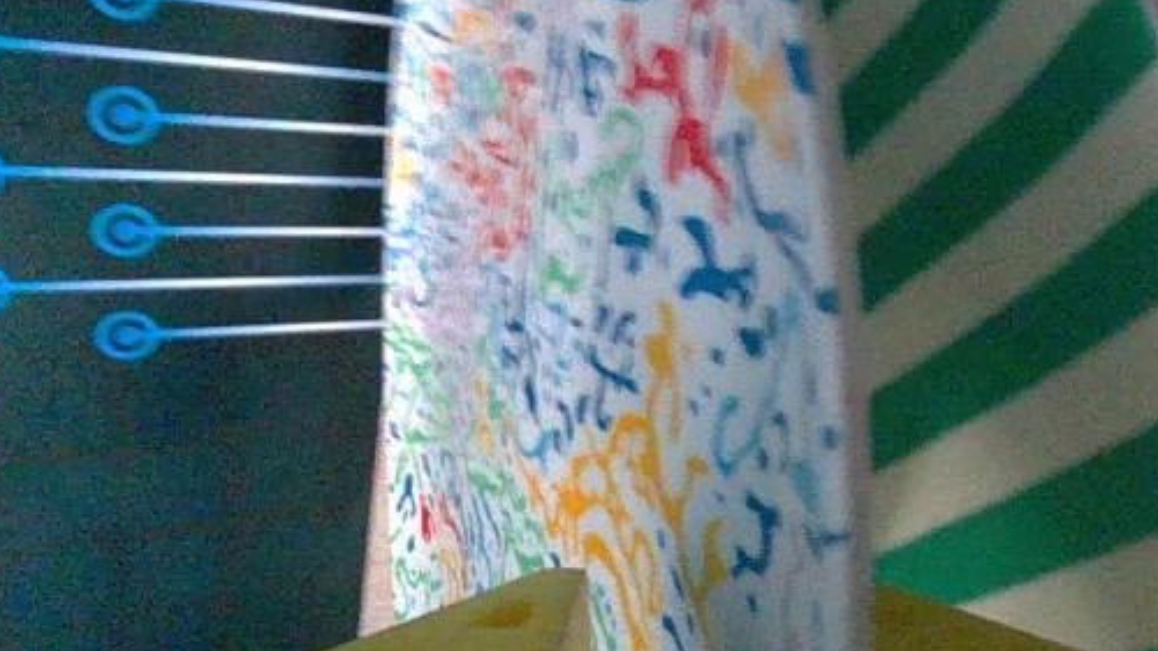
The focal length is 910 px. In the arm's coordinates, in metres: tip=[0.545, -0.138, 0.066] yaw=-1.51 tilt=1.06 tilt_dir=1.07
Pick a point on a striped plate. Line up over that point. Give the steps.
Striped plate: at (1020, 177)
Where the gripper would land: (947, 554)
Error right in the image ~ 0.014 m
Error up in the image ~ 0.045 m
Image right, in the arm's axes = (cos(yaw), sin(yaw)) = (cos(-1.51), sin(-1.51)) = (0.061, -0.998)
Image up, in the arm's axes = (-sin(yaw), cos(yaw)) = (0.998, 0.061)
Move = error right * image right + error up * image up = 0.014 * (0.061, -0.998) + 0.045 * (0.998, 0.061) = (0.046, -0.011) m
Target = tip + move = (0.545, -0.138) + (0.046, -0.011) = (0.591, -0.149) m
Length of the move = sqrt(0.046**2 + (-0.011)**2) = 0.047 m
Lined up already (within 0.02 m)? 0.047 >= 0.02, so no
